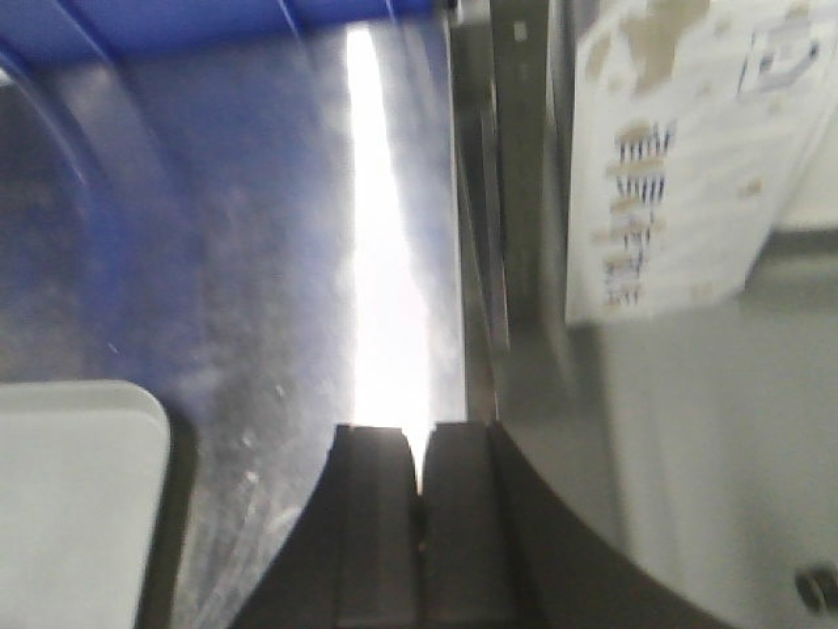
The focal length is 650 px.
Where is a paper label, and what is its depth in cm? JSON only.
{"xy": [681, 157], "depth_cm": 79.9}
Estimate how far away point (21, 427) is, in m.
0.308
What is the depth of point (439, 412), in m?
0.283
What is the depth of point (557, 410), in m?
1.107
